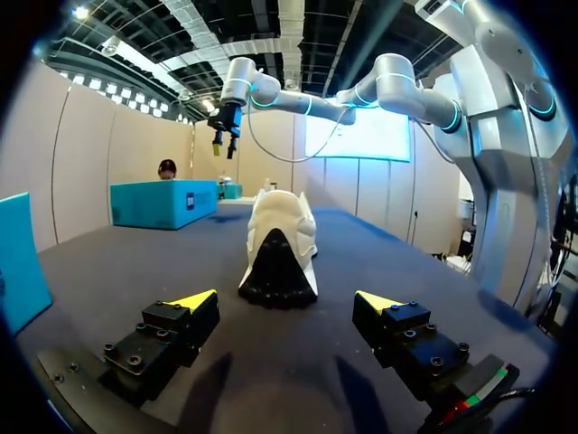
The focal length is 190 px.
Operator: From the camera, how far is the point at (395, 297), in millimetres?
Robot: About 204 millimetres
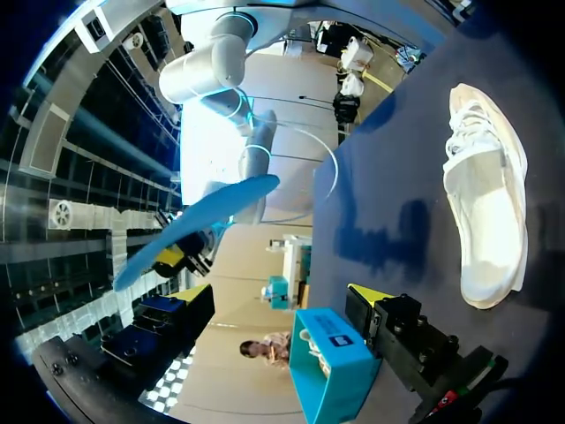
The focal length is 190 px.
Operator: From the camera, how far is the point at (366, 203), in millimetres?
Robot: About 493 millimetres
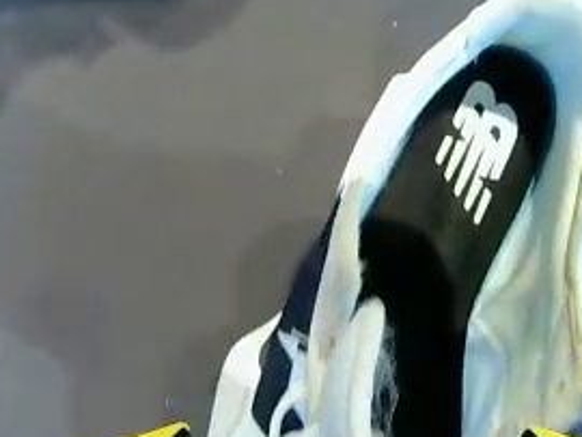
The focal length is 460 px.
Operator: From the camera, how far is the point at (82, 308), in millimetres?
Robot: About 216 millimetres
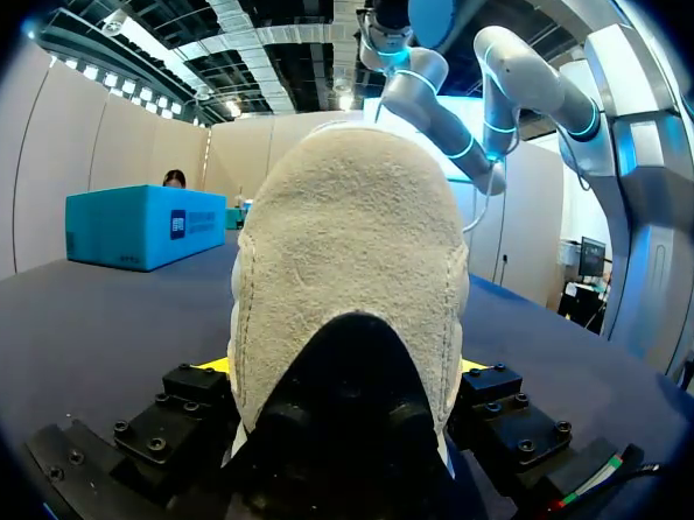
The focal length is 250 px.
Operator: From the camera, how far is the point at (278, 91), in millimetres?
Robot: About 4406 millimetres
